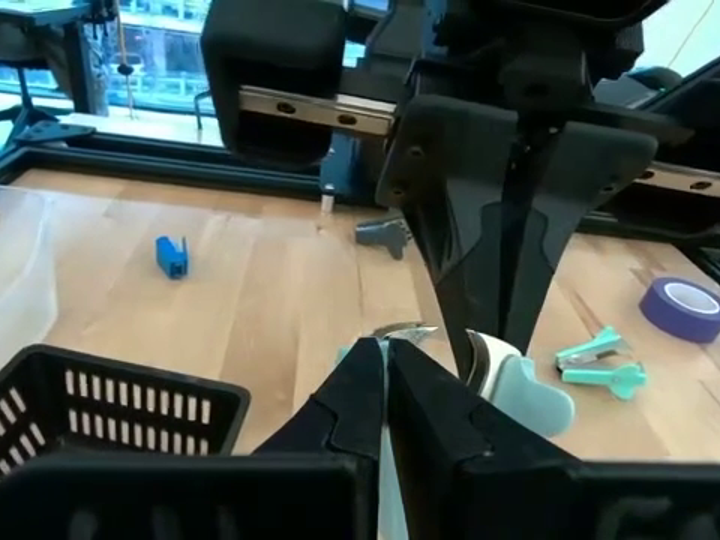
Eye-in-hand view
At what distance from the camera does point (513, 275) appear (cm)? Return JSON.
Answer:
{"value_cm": 14.2}
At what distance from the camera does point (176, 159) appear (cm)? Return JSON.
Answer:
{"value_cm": 53.1}
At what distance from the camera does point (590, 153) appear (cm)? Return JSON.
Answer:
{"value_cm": 14.5}
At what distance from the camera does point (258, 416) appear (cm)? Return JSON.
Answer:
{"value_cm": 28.1}
